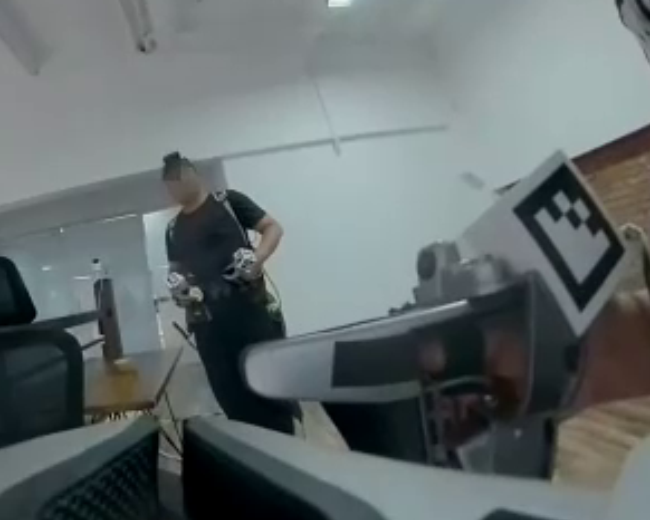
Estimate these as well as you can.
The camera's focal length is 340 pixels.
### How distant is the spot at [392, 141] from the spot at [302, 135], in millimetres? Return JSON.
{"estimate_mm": 876}

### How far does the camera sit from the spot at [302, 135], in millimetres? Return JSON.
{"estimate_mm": 2996}

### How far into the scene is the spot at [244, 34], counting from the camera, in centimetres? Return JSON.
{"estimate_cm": 285.7}

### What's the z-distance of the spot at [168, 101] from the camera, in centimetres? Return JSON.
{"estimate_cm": 260.9}

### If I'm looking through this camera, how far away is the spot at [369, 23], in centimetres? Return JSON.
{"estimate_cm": 322.0}

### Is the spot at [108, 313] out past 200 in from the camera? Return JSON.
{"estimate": false}

